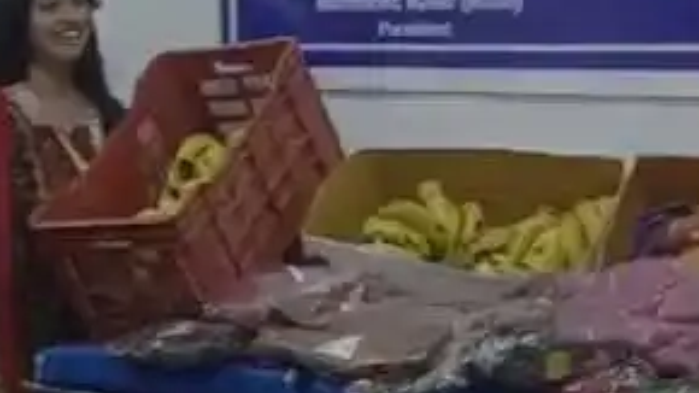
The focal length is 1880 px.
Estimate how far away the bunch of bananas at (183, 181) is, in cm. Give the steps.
Edges: (214, 134), (158, 219)
Physical size ≈ 11.0 cm
Size in pixels = √((214 − 158)² + (219 − 134)²) = 102 px
Distance from the camera = focal length × physical size / size in pixels = 1880 × 11.0 / 102 = 202.7 cm
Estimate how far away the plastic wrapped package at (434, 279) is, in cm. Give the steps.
Edges: (305, 247), (535, 280)
Physical size ≈ 23.9 cm
Size in pixels = √((535 − 305)² + (280 − 247)²) = 232 px
Distance from the camera = focal length × physical size / size in pixels = 1880 × 23.9 / 232 = 193.7 cm
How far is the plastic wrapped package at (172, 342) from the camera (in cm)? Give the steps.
Edges: (110, 343), (251, 342)
Physical size ≈ 14.0 cm
Size in pixels = √((251 − 110)² + (343 − 342)²) = 141 px
Distance from the camera = focal length × physical size / size in pixels = 1880 × 14.0 / 141 = 186.7 cm
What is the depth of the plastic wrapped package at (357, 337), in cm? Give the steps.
Edges: (251, 350), (463, 315)
Physical size ≈ 20.7 cm
Size in pixels = √((463 − 251)² + (350 − 315)²) = 215 px
Distance from the camera = focal length × physical size / size in pixels = 1880 × 20.7 / 215 = 181.0 cm
